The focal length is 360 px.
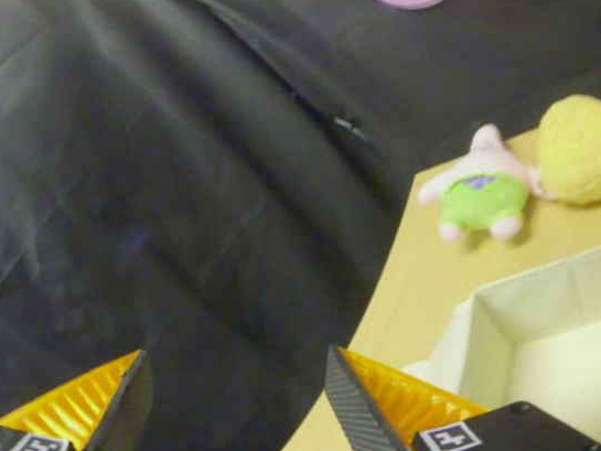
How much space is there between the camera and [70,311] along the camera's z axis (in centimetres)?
65.0

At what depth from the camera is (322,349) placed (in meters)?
0.95

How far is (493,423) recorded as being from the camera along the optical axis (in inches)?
2.84

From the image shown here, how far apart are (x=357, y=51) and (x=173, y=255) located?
708mm

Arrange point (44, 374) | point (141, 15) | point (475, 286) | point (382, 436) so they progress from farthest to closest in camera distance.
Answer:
point (141, 15) → point (44, 374) → point (475, 286) → point (382, 436)

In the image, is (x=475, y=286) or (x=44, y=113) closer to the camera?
(x=475, y=286)

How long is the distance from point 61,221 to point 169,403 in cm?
54.8

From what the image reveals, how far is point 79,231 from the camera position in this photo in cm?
68.3

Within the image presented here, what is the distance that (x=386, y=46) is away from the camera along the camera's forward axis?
0.73 m

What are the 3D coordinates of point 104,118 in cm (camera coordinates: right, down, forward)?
(-45.5, -29.2, 72.9)

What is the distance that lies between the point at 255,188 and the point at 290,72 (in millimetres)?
363

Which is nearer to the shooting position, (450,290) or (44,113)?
(450,290)

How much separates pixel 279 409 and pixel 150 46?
117.1 centimetres

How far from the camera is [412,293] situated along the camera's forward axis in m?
0.59

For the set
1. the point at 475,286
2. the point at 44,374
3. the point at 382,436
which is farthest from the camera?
the point at 44,374

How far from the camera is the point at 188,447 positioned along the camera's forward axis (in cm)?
72.5

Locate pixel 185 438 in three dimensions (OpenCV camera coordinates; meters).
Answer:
(-0.258, 0.617, 0.726)

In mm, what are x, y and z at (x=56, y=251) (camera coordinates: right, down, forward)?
(-519, 71, 652)

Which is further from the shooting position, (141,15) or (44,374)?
(141,15)

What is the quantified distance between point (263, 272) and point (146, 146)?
1.492ft

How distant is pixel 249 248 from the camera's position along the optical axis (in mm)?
876

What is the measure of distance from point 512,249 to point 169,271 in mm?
690

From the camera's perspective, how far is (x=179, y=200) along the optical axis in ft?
2.64
